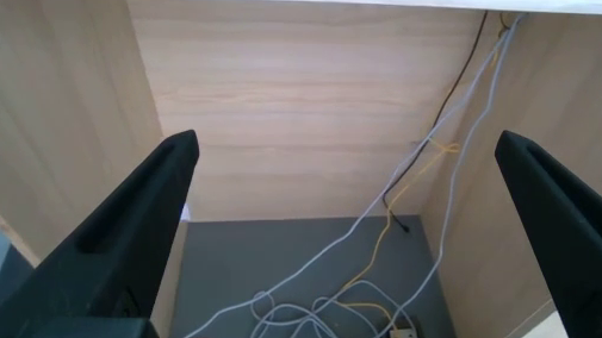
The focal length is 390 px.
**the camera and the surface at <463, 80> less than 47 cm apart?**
no

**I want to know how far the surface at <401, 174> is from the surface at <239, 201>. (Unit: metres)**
Somewhere around 0.458 m.

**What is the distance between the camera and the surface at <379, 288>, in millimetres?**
That's 1076 mm.

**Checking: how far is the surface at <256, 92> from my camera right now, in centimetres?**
Its depth is about 86.5 cm.

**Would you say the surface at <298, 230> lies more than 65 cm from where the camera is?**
yes

